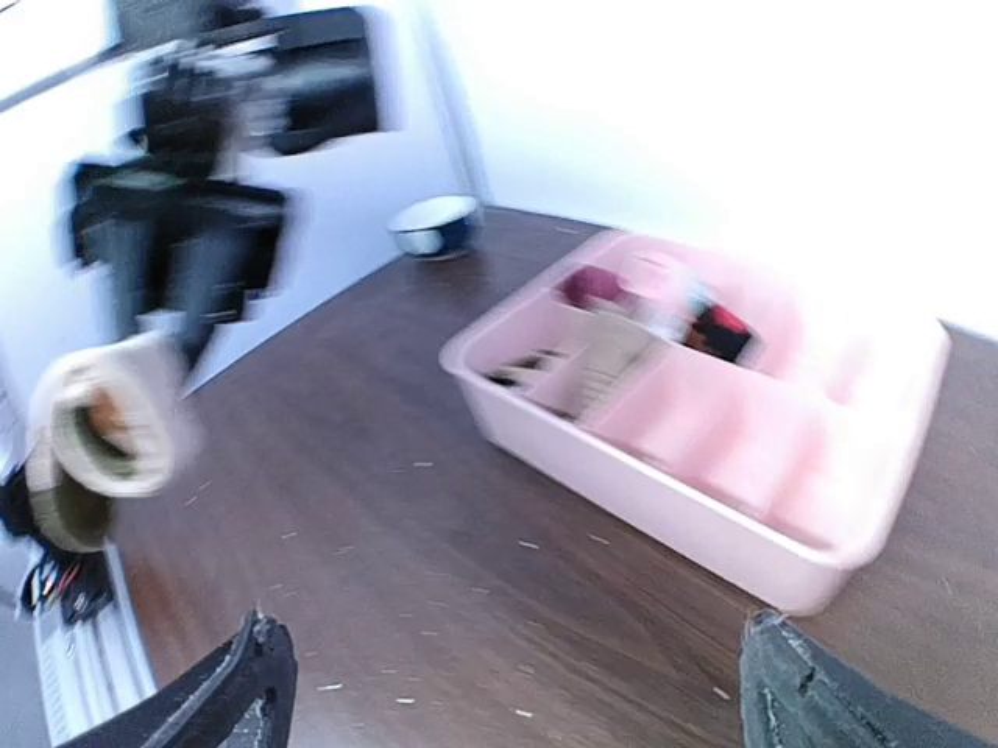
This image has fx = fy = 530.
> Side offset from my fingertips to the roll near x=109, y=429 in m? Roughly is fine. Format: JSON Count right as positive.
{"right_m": -0.11}
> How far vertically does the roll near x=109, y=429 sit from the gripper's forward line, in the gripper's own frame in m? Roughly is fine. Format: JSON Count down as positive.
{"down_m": -0.03}
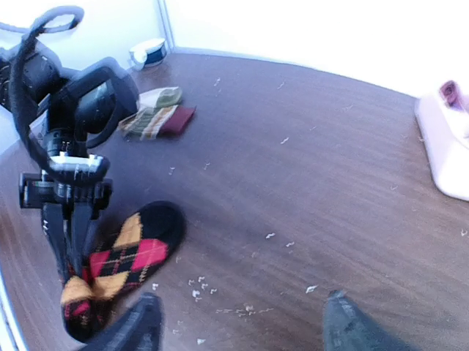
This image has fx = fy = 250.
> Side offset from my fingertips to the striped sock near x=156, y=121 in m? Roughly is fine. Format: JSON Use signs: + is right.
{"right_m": -0.14}
